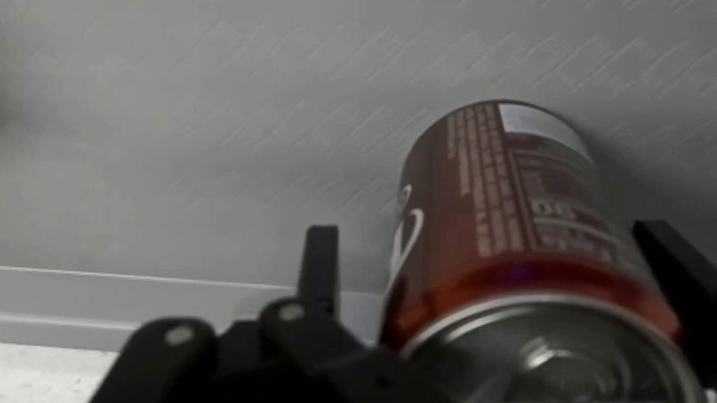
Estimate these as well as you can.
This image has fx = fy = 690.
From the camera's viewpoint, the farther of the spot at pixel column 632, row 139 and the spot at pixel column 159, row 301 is the spot at pixel column 159, row 301.
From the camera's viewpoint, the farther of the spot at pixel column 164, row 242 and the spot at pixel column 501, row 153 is the spot at pixel column 164, row 242.
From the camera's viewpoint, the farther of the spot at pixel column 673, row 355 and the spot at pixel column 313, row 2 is the spot at pixel column 313, row 2.
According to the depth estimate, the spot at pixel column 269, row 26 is 196mm from the camera.
